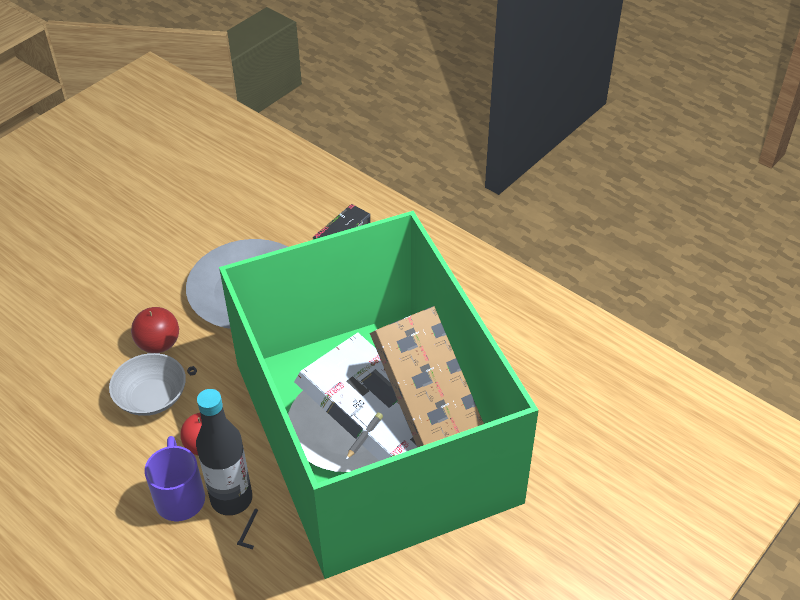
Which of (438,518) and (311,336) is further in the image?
(311,336)

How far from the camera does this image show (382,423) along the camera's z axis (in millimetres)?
1510

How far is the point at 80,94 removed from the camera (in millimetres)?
2167

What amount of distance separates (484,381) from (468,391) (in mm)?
34

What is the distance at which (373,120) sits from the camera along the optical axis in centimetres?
335.8

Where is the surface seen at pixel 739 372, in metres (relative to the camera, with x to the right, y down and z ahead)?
(0.841, 0.180, 2.675)

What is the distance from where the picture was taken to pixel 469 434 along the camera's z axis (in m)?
1.333

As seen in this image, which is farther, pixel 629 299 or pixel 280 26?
pixel 280 26

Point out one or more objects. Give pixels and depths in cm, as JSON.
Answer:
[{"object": "mug", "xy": [174, 473], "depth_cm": 153.6}, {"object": "bowl", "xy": [147, 384], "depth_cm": 166.3}]

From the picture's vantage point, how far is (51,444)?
159.4 cm

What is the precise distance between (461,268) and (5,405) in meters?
0.761

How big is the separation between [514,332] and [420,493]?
0.430 m

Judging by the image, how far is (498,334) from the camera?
5.682 feet

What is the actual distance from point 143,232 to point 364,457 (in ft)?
2.058

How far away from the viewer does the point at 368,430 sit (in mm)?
1486

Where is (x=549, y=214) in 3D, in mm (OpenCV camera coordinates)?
(425, -243, 3065)

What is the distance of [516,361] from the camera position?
5.557 ft

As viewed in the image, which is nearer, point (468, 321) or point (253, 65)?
point (468, 321)
